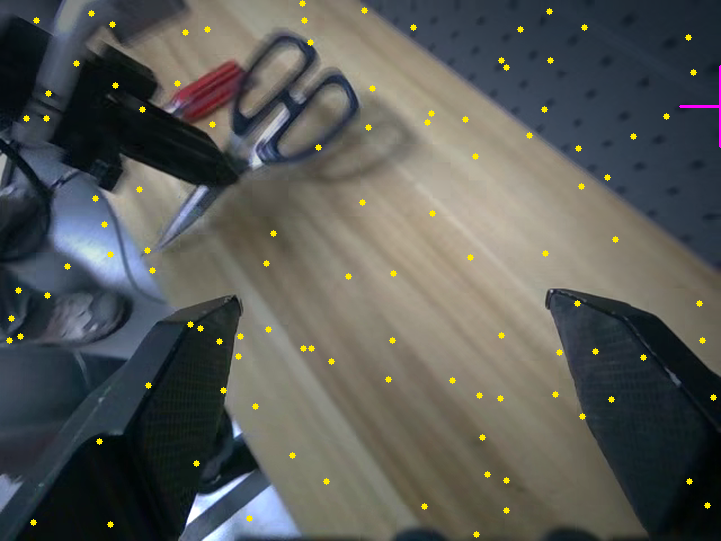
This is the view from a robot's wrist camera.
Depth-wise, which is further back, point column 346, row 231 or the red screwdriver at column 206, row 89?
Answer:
the red screwdriver at column 206, row 89
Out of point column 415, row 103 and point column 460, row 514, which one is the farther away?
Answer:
point column 415, row 103
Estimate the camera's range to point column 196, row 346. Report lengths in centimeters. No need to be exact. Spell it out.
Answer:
eight centimetres
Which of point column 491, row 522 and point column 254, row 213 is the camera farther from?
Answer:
point column 254, row 213
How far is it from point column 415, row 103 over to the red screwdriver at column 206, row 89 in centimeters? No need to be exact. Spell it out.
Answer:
seventeen centimetres
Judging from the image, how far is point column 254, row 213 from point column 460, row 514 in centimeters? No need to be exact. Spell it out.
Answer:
twenty-two centimetres
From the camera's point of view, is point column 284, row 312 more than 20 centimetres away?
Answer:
yes
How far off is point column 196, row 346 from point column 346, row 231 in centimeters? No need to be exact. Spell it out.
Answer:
twenty-two centimetres
